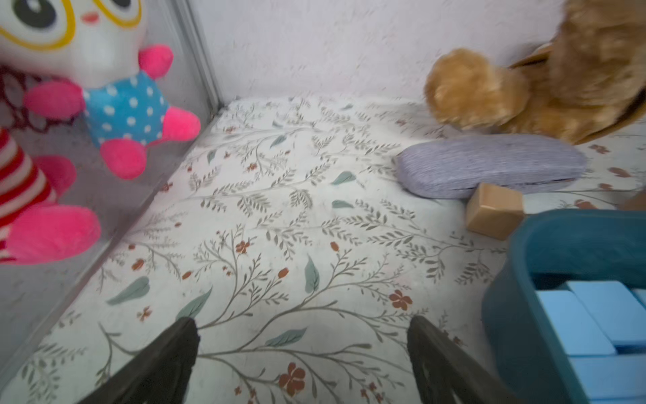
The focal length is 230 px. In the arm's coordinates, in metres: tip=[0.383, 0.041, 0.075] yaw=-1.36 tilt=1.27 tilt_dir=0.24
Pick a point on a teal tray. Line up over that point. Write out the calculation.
Teal tray: at (568, 244)
Spot straight below the gripper: (317, 366)
Error right in the image ≈ 0.151 m
Error up in the image ≈ 0.043 m
Image right, in the arm's axes = (cos(yaw), sin(yaw)) = (cos(-1.36), sin(-1.36)) = (0.209, -0.978)
Image up, in the arm's axes = (-sin(yaw), cos(yaw)) = (0.978, 0.209)
Move = error right * image right + error up * image up = 0.151 * (0.209, -0.978) + 0.043 * (0.978, 0.209) = (0.074, -0.139) m
Target = tip + move = (0.383, 0.041) + (0.074, -0.139) = (0.457, -0.098) m
Length of the move = sqrt(0.074^2 + (-0.139)^2) = 0.157 m
Lined up to begin with (within 0.02 m)? 0.157 >= 0.02, so no
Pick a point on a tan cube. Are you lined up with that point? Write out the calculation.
Tan cube: at (494, 206)
Spot straight below the gripper: (317, 366)
Error right in the image ≈ 0.144 m
Error up in the image ≈ 0.088 m
Image right, in the arm's axes = (cos(yaw), sin(yaw)) = (cos(-1.36), sin(-1.36)) = (0.209, -0.978)
Image up, in the arm's axes = (-sin(yaw), cos(yaw)) = (0.978, 0.209)
Move = error right * image right + error up * image up = 0.144 * (0.209, -0.978) + 0.088 * (0.978, 0.209) = (0.116, -0.122) m
Target = tip + move = (0.383, 0.041) + (0.116, -0.122) = (0.499, -0.081) m
Length of the move = sqrt(0.116^2 + (-0.122)^2) = 0.168 m
Lined up (within 0.02 m)? 0.168 >= 0.02, so no
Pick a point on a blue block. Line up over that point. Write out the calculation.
Blue block: at (564, 314)
Spot straight below the gripper: (317, 366)
Error right in the image ≈ 0.128 m
Error up in the image ≈ 0.010 m
Image right, in the arm's axes = (cos(yaw), sin(yaw)) = (cos(-1.36), sin(-1.36)) = (0.209, -0.978)
Image up, in the arm's axes = (-sin(yaw), cos(yaw)) = (0.978, 0.209)
Move = error right * image right + error up * image up = 0.128 * (0.209, -0.978) + 0.010 * (0.978, 0.209) = (0.037, -0.123) m
Target = tip + move = (0.383, 0.041) + (0.037, -0.123) = (0.420, -0.082) m
Length of the move = sqrt(0.037^2 + (-0.123)^2) = 0.128 m
Lined up to begin with (within 0.02 m)? 0.128 >= 0.02, so no
